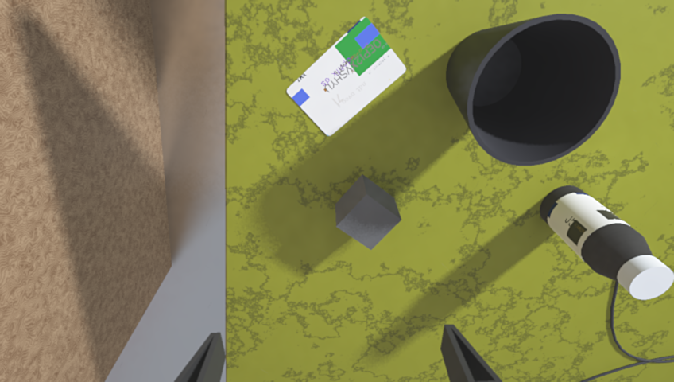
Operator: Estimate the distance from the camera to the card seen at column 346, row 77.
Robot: Approximately 30.9 cm
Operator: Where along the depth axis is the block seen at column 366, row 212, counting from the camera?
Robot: Approximately 32.2 cm
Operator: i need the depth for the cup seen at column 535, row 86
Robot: Approximately 29.0 cm
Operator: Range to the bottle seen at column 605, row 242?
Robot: Approximately 29.1 cm
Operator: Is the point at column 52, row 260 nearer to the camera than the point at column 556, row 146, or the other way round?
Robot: The point at column 556, row 146
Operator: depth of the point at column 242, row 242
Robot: Approximately 38.0 cm
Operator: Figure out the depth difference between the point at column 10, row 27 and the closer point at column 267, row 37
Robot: Approximately 16.3 cm
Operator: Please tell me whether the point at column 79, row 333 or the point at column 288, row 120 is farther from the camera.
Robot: The point at column 79, row 333
